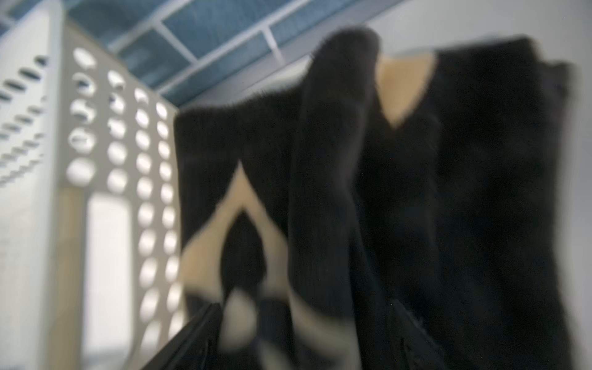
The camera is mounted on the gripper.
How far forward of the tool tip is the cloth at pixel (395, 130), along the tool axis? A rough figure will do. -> 6 centimetres.
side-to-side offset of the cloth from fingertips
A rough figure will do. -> 6 centimetres to the right.
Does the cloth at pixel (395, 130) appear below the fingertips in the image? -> No.
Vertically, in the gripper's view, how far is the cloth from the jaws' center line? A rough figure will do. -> 6 centimetres up.
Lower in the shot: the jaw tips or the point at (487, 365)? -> The point at (487, 365).
